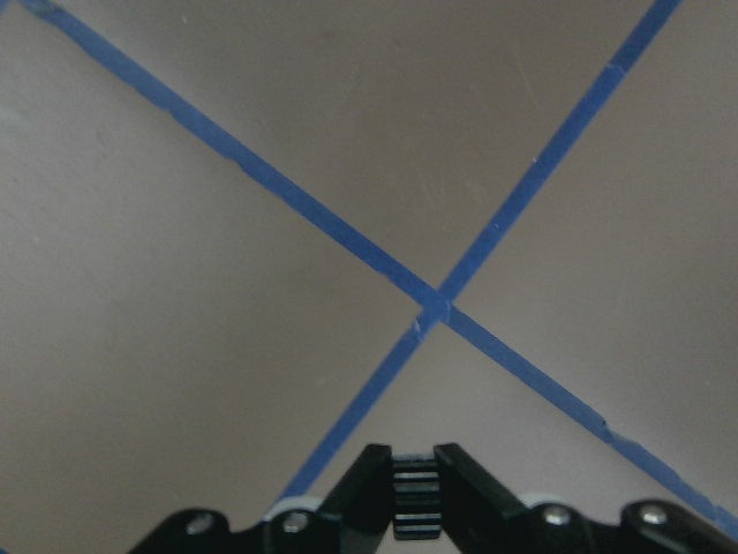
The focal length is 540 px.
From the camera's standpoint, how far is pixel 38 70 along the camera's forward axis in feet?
0.79

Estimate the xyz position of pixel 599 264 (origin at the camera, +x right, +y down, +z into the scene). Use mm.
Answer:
(111, -6, 262)

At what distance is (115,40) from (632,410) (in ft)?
1.00

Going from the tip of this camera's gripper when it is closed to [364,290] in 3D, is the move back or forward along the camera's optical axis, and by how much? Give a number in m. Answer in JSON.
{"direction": "forward", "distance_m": 0.100}

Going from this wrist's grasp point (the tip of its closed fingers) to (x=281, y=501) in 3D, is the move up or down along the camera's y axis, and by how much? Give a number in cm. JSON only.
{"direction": "down", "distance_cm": 5.8}

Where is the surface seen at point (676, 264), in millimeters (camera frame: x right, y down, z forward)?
(150, -6, 263)

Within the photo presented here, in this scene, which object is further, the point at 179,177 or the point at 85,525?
the point at 85,525

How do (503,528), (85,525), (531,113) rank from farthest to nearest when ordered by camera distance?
(85,525)
(531,113)
(503,528)

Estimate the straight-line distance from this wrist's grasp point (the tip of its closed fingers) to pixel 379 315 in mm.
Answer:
110

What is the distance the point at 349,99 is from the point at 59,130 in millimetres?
134

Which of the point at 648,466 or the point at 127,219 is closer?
the point at 127,219

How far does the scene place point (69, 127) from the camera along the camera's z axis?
0.24 metres

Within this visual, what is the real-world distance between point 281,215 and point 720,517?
282mm

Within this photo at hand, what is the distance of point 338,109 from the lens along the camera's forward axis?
9.71 inches

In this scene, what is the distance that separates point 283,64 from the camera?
24.3cm

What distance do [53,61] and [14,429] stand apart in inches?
7.04

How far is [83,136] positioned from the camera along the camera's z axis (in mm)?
245

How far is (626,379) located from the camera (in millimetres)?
272

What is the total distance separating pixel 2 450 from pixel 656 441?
1.096ft

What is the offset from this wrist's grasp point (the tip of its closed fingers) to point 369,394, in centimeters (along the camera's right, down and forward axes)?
(-1.3, 0.1, 10.9)

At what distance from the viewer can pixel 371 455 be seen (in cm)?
14.4

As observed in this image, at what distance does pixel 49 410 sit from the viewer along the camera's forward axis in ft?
0.87

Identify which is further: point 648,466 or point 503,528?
point 648,466

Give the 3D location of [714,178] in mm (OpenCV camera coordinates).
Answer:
(165, -47, 257)

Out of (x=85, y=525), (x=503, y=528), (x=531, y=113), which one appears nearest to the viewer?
(x=503, y=528)

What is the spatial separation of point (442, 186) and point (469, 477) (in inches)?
6.11

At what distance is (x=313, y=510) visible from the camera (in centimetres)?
11.1
